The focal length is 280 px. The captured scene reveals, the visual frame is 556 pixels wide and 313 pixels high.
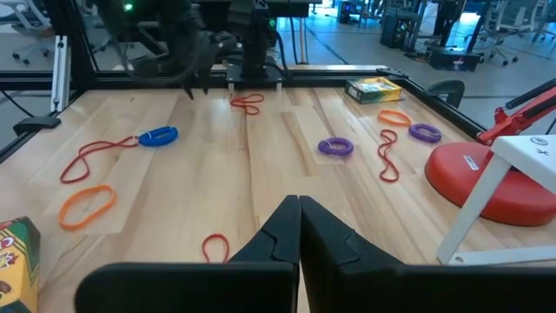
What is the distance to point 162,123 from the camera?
0.483m

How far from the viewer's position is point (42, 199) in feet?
1.054

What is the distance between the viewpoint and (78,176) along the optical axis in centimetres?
35.7

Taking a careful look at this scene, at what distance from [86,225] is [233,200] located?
0.155m

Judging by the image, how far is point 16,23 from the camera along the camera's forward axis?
3.328 m

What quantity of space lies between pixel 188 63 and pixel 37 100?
369 mm

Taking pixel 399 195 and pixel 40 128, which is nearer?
pixel 399 195

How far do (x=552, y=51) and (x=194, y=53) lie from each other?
5641 mm

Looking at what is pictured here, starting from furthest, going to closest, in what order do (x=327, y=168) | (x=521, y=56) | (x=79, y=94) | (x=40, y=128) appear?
(x=521, y=56) → (x=79, y=94) → (x=40, y=128) → (x=327, y=168)

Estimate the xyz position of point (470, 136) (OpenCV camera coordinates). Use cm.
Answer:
(33.8, -3.6, 48.5)

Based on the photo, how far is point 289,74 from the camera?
66.7 cm

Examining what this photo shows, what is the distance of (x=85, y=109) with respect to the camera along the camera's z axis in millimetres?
519

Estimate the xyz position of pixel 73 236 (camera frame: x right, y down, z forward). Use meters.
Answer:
(-0.203, 0.079, 0.280)

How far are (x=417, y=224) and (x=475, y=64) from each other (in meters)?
4.186

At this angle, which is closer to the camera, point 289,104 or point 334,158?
point 334,158

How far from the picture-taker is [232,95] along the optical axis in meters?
0.602

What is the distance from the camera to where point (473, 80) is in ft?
10.764
